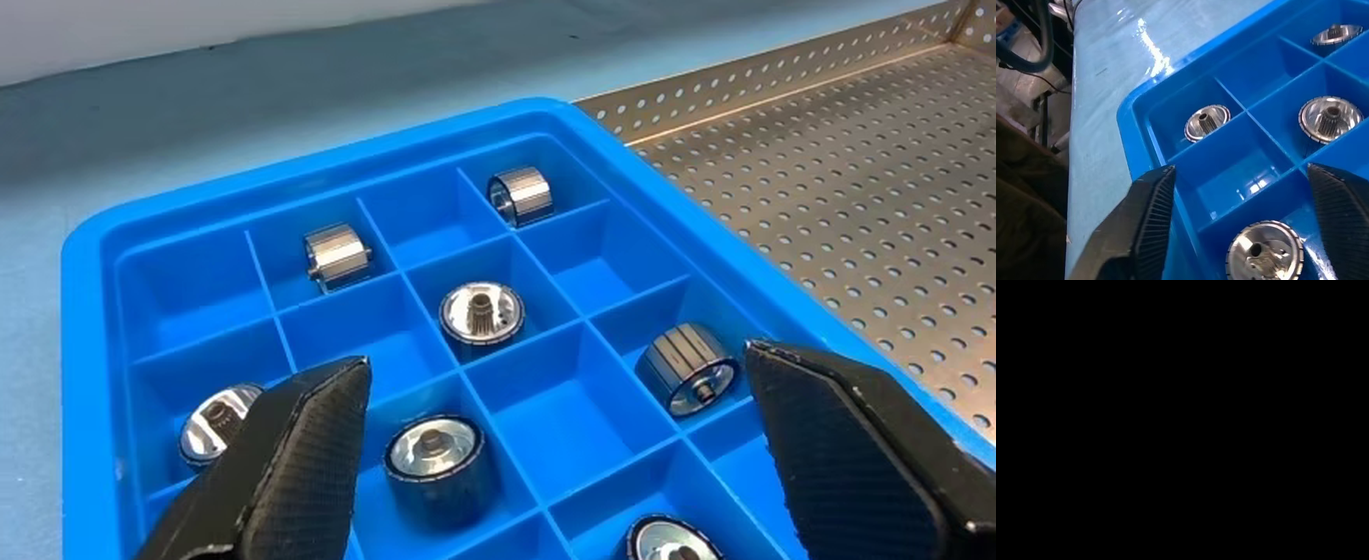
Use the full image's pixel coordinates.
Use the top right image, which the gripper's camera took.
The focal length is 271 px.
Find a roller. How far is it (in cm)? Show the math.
Pixel: (1264, 259)
Opposite edges: (1226, 260), (1303, 260)
Apparent span = 1303 − 1226 = 77 px
Actual span ≈ 3.3 cm
Distance from the camera = focal length × actual span / apparent span = 271 × 3.3 / 77 = 11.6 cm
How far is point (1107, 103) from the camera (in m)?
0.312
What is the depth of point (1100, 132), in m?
0.275
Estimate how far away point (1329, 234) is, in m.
0.085
